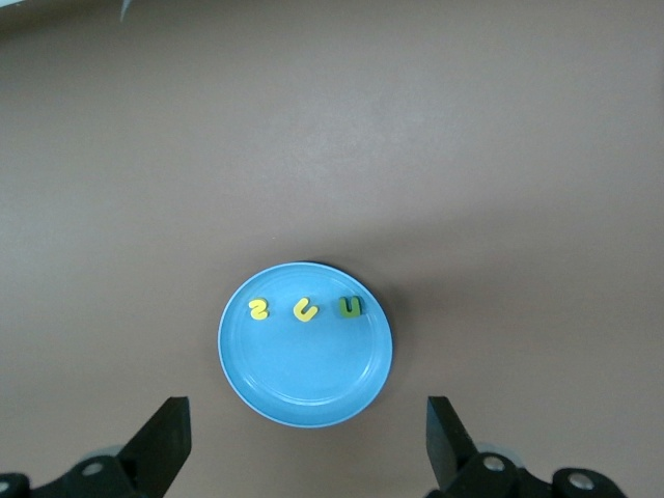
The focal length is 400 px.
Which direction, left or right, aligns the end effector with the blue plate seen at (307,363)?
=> Should be left.
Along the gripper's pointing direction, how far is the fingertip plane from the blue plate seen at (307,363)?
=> 12.0 in in the pointing direction.
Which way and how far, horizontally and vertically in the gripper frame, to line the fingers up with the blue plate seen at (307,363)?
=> You'd move 0.9 in to the left and 3.7 in down.
